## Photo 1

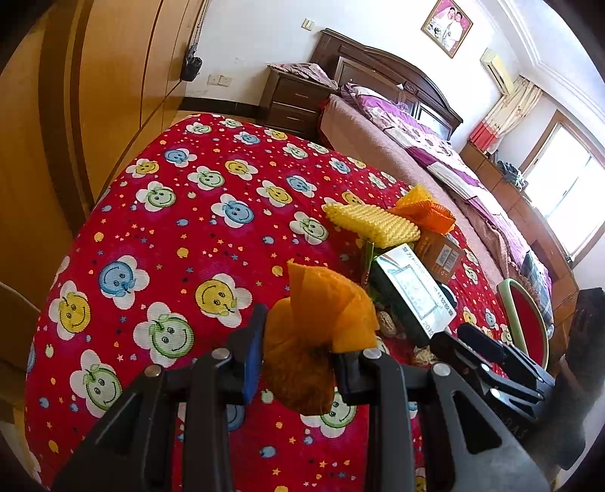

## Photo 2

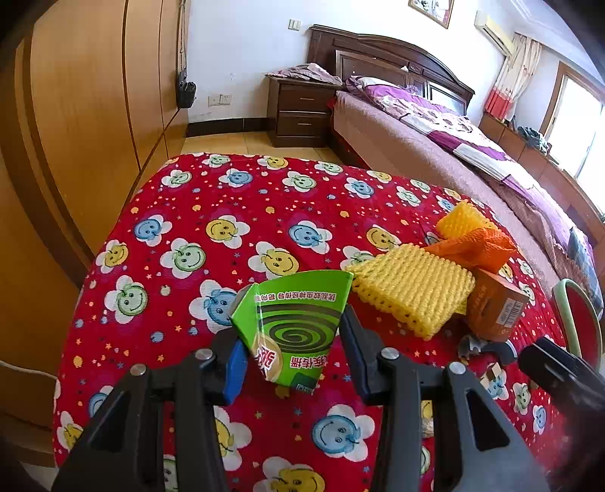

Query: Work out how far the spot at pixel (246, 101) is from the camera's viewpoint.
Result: 148.6 cm
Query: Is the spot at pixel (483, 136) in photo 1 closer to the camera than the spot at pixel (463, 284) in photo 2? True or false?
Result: false
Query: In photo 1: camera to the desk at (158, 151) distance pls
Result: 21.5 cm
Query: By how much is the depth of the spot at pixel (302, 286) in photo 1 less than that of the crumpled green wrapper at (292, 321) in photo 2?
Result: 2.0 cm
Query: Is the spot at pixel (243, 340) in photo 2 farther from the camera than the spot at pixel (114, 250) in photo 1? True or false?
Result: false
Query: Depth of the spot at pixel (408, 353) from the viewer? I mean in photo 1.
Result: 16.9 cm
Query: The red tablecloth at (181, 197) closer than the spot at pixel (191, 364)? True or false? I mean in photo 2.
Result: false
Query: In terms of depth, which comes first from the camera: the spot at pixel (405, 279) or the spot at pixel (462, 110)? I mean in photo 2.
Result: the spot at pixel (405, 279)
